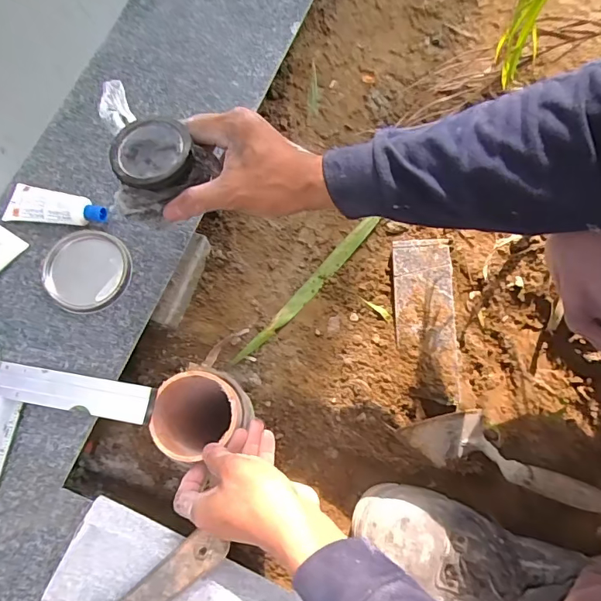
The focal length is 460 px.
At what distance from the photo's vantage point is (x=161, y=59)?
22.32 inches

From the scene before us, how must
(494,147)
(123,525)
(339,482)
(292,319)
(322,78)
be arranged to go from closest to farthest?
(494,147) → (123,525) → (339,482) → (292,319) → (322,78)

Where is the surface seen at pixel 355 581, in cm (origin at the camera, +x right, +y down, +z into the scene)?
(3.7, 18.5, 30.1)

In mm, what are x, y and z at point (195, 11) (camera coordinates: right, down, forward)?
(-135, -373, 587)

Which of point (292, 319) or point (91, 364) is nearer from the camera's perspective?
point (91, 364)

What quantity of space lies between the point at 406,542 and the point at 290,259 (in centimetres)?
35.6

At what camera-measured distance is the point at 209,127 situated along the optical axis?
363mm

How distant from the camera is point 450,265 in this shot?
0.57m

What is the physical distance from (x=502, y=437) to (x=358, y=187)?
0.38 metres

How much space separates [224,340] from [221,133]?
271 mm

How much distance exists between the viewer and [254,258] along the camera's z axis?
1.975 feet

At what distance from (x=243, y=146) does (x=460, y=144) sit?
0.531 feet

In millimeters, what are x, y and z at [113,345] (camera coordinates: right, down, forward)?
(-192, 47, 469)

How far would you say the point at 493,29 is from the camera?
707 mm

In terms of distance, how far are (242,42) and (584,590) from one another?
658mm

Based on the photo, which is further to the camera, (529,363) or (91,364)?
(529,363)

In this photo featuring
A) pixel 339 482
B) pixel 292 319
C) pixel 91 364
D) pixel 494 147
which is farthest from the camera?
pixel 292 319

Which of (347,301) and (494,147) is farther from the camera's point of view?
(347,301)

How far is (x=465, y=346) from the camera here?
570mm

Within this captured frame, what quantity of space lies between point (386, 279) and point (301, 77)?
34.4 centimetres

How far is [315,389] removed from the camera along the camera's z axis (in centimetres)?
55.1

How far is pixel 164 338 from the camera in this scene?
0.56 metres

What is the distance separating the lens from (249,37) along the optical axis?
57.9cm
